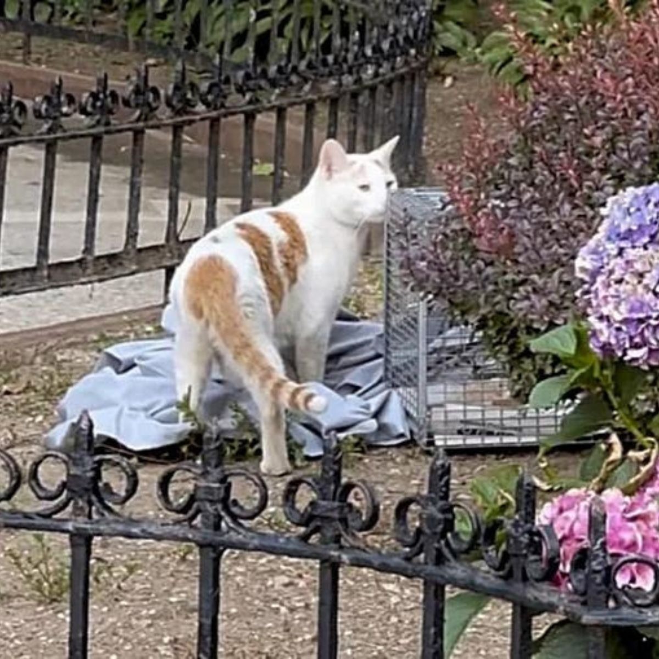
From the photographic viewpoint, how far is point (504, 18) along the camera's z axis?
6.44m

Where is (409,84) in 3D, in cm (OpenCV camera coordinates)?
(31, -93, 776)

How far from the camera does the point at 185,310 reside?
17.4 ft

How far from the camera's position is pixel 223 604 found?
177 inches

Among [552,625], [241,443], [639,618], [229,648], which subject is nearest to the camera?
[639,618]

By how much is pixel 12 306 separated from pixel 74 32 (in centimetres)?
416

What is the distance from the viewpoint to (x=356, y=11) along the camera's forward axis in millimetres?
9164

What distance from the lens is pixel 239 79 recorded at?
682 cm

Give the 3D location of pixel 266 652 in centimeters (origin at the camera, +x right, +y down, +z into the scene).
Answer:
(-13, 67, 423)

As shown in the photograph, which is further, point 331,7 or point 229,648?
point 331,7

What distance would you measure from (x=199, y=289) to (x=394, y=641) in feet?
4.33

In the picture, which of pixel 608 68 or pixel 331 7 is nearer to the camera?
pixel 608 68

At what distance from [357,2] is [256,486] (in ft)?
21.2

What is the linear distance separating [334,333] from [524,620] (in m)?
3.57

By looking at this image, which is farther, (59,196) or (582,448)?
(59,196)

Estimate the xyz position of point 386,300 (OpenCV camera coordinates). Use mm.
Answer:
(164, -83, 5883)

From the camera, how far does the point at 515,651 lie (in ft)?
8.64

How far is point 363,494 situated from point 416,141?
527cm

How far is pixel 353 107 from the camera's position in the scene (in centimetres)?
746

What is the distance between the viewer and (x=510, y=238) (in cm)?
466

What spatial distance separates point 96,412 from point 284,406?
69 cm

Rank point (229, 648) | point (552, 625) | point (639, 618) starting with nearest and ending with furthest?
point (639, 618) < point (552, 625) < point (229, 648)

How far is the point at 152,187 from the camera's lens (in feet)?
30.2
